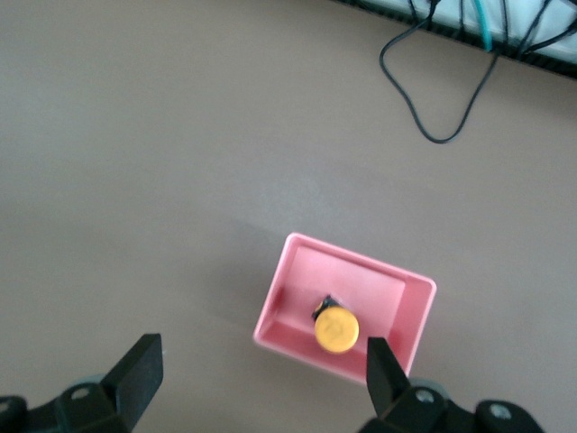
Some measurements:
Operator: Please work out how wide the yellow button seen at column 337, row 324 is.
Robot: 4.0 cm
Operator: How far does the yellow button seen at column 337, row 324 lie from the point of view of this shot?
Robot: 31.2 cm
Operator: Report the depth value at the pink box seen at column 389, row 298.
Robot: 38.9 cm
